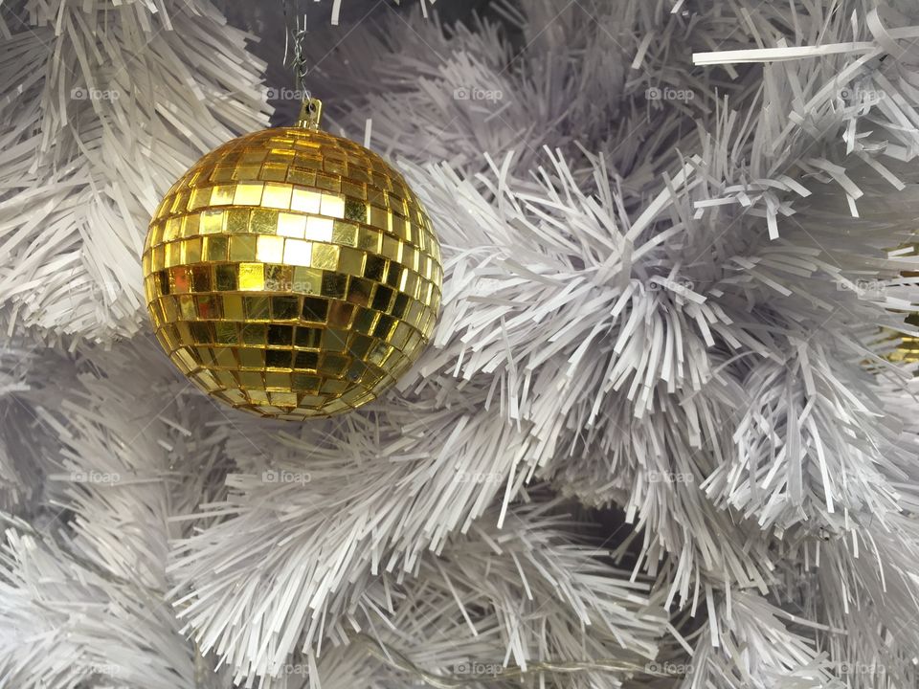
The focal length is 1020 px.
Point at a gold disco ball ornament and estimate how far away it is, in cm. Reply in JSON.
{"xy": [293, 274], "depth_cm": 26.3}
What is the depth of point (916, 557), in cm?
32.8
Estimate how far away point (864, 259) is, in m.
0.31
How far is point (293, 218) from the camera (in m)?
0.27
